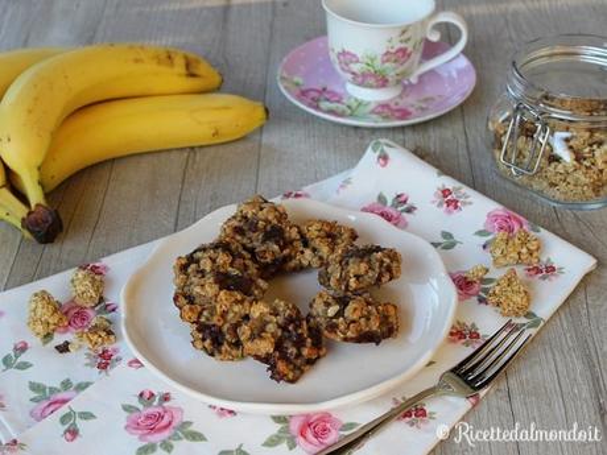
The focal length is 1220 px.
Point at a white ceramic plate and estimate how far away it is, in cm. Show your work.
Position in the image: (330, 371)
Opposite edges: (124, 334), (454, 310)
Apparent size = √((454 − 124)² + (334 − 310)²) = 331 px
Actual size ≈ 19.3 cm
Depth = focal length × actual size / apparent size = 1220 × 19.3 / 331 = 71.1 cm
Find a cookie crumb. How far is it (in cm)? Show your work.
Position in the image: (515, 248)
Opposite edges: (490, 249), (540, 247)
Apparent size = √((540 − 490)² + (249 − 247)²) = 50 px
Actual size ≈ 3.2 cm
Depth = focal length × actual size / apparent size = 1220 × 3.2 / 50 = 78.1 cm
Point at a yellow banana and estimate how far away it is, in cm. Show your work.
Position in the image: (145, 131)
Opposite edges: (16, 176), (261, 104)
Apparent size = √((261 − 16)² + (176 − 104)²) = 255 px
Actual size ≈ 18.8 cm
Depth = focal length × actual size / apparent size = 1220 × 18.8 / 255 = 89.9 cm
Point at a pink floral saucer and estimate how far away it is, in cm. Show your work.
Position in the image: (350, 110)
Opposite edges: (279, 83), (471, 91)
Apparent size = √((471 − 279)² + (91 − 83)²) = 192 px
Actual size ≈ 15.3 cm
Depth = focal length × actual size / apparent size = 1220 × 15.3 / 192 = 97.2 cm
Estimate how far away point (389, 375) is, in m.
0.690
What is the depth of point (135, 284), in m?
0.744
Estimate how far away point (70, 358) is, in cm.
72.2
